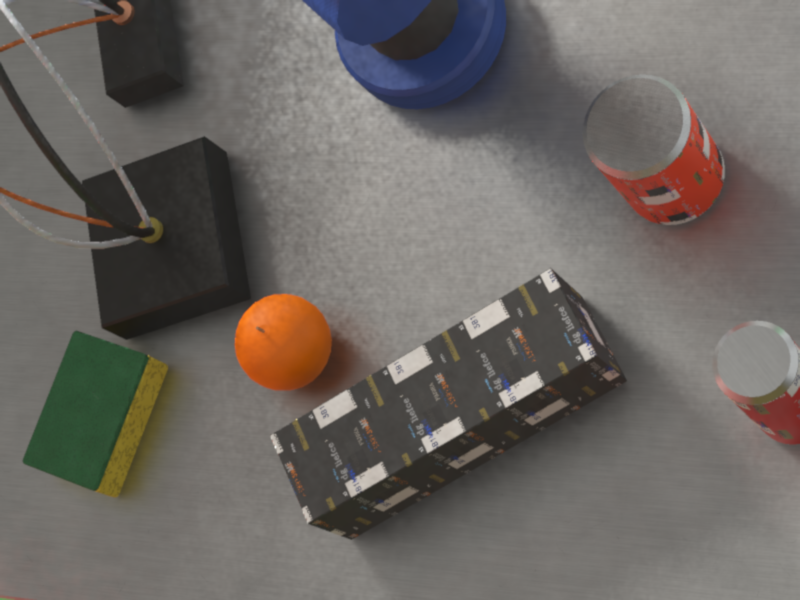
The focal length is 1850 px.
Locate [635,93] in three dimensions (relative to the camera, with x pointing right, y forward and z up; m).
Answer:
(0.157, 1.236, 0.138)

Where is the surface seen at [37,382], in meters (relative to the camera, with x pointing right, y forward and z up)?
(-0.291, 1.490, -0.066)

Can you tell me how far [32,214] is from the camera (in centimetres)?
153.6

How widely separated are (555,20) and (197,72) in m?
0.305

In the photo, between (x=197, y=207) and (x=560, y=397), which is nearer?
(x=560, y=397)

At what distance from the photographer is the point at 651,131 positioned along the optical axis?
1224 mm

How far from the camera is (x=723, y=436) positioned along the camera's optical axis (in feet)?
4.148

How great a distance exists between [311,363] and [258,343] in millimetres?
41

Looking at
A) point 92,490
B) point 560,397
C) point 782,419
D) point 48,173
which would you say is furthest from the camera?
point 48,173

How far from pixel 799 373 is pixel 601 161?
0.665 ft

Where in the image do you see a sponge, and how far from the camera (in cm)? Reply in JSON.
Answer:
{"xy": [95, 414], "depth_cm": 141.7}

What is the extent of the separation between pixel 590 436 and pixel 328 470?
185mm

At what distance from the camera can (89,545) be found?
56.36 inches

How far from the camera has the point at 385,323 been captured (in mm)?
1385

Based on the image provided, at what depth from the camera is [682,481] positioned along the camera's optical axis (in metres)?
1.267

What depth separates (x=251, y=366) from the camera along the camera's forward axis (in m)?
1.354

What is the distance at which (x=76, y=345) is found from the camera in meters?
1.440

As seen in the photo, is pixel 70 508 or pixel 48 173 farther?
pixel 48 173
